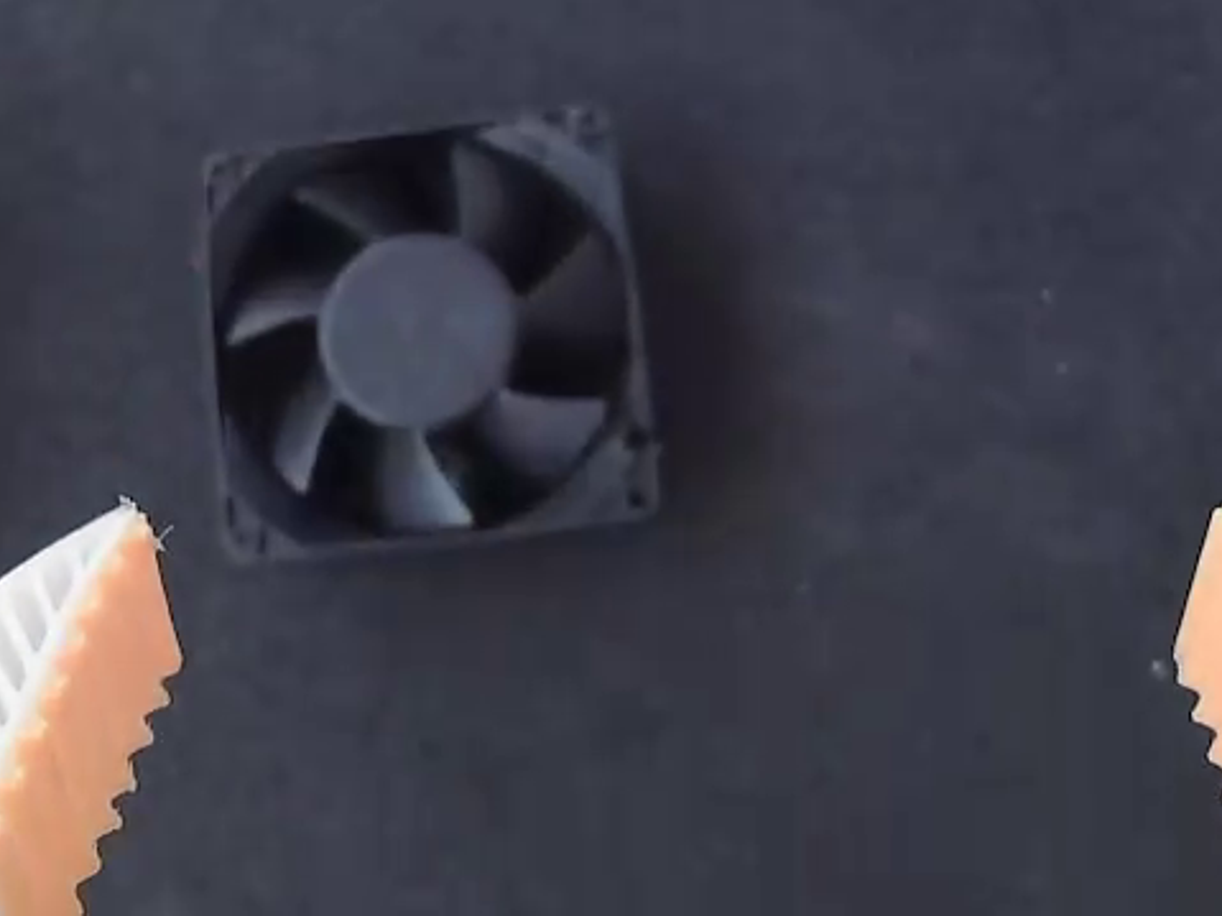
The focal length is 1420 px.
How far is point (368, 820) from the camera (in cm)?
30.3
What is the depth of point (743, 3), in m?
0.34
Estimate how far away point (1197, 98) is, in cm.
34.4
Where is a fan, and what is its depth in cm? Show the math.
Position in the image: (424, 310)
Edge pixels: (218, 357), (634, 314)
Apparent span = √((634 - 218)² + (357 - 314)²) = 418 px
Real span ≈ 9.1 cm
Depth = focal length · real span / apparent span = 1420 · 9.1 / 418 = 30.9 cm
